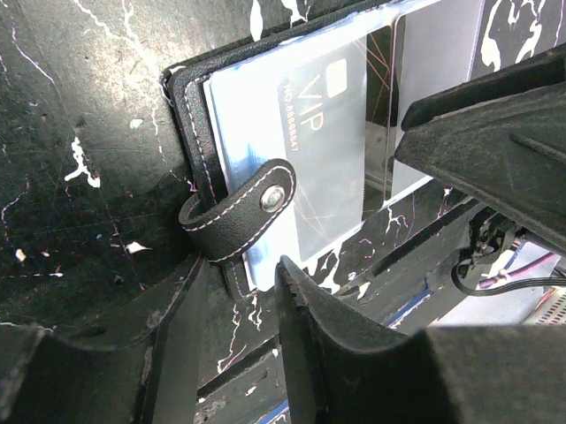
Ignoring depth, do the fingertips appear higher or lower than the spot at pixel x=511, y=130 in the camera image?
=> Lower.
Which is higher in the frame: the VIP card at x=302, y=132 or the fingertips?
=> The VIP card at x=302, y=132.
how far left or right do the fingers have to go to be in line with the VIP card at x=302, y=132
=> Right by 0.023 m.
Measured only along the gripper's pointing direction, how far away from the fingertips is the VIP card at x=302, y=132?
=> 0.028 m.
